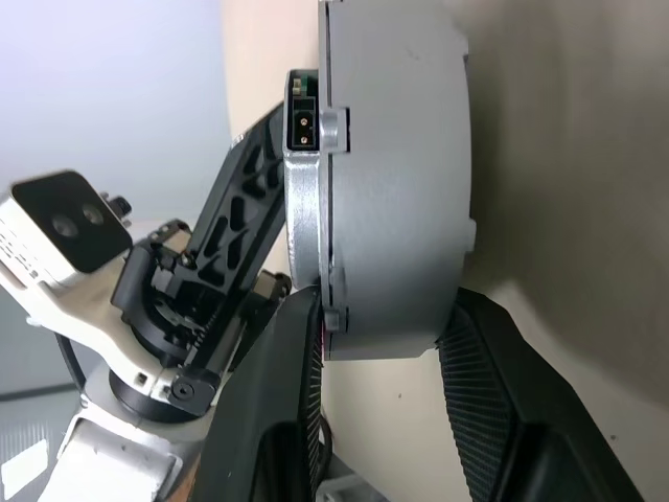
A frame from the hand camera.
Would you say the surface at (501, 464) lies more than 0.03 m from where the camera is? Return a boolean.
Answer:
true
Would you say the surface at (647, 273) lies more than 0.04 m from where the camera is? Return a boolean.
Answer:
true
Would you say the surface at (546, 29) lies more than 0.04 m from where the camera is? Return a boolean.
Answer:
true
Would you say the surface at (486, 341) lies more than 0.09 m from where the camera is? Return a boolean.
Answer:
false
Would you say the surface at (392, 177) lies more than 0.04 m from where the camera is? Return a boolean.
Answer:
true
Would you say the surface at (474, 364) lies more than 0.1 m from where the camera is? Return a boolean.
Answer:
false
